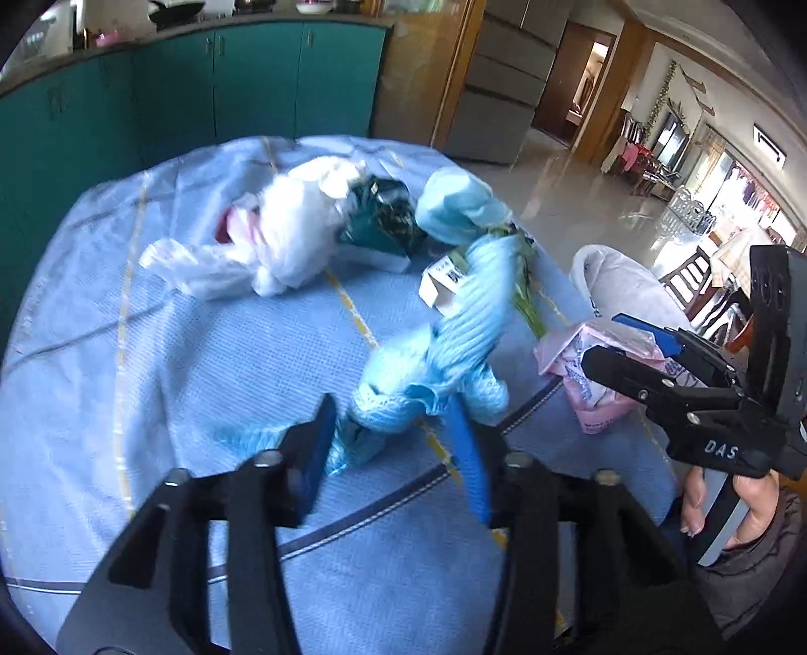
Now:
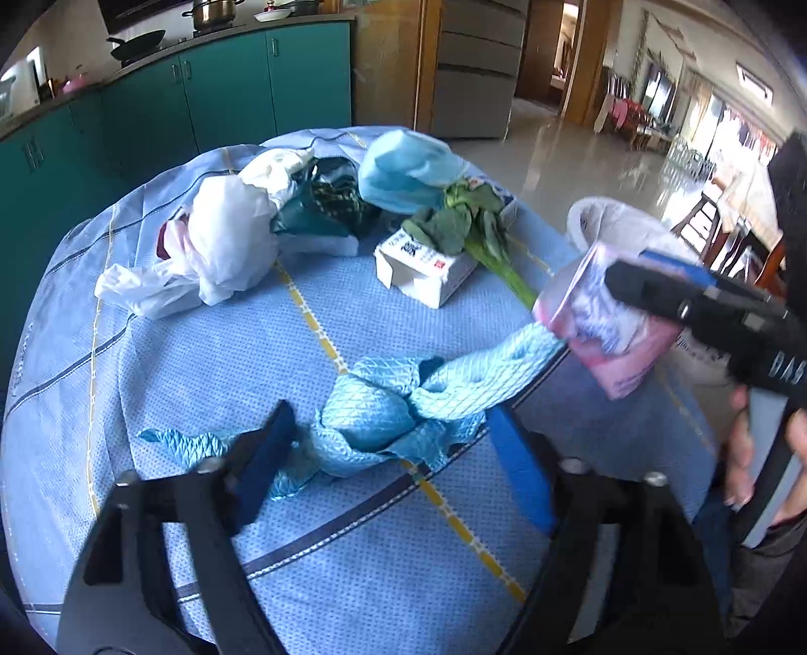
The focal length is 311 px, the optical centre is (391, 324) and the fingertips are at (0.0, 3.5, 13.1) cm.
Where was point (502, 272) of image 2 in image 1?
[523, 307]
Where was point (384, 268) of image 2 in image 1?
[428, 289]
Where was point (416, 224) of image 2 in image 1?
[461, 256]
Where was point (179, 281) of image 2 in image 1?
[235, 268]
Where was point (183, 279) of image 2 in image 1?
[239, 267]
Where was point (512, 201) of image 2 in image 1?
[533, 243]
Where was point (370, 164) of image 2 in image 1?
[437, 199]
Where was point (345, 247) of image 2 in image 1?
[394, 264]
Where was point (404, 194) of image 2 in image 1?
[457, 229]
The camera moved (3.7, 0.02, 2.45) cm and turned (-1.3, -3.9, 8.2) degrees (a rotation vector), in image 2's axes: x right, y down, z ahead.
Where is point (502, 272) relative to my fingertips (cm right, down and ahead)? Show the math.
Match in image 1: (523, 307)
Lens distortion: too large to triangulate
Depth by eye ≈ 16.5 cm
Right of the camera ≈ 6.2 cm
Down from the camera ≈ -2.9 cm
Offset = (right, down, depth) - fingertips = (6.2, -2.9, 16.5) - (0.0, 3.5, 13.1) = (6.2, -6.4, 3.4) cm
Between the fingers? no
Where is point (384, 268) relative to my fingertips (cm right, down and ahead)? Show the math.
Match in image 1: (428, 289)
Lens distortion: small
Corrected for the turn = (428, 289) rotated by (1.3, 3.9, -8.2) degrees = (444, 275)
Shift in x = 444 - 384 = 60 px
Pixels from centre = 444 - 391 = 53 px
Depth = (focal length × move right - pixels from centre × move ahead) / shift = (311 × 3.7 - 53 × 2.45) / 60 = (1150.7 - 129.85) / 60 = 1020.85 / 60 = 17.0 cm
Right of the camera = (x - centre x) × depth / focal length = (384 - 391) × 17.0 / 311 = -0.4 cm
Down from the camera = (y - centre y) × depth / focal length = (268 - 324) × 17.0 / 311 = -3.1 cm
Offset = (right, down, depth) - fingertips = (-0.4, -3.1, 17.0) - (0.0, 3.5, 13.1) = (-0.4, -6.6, 3.9) cm
Between the fingers? no
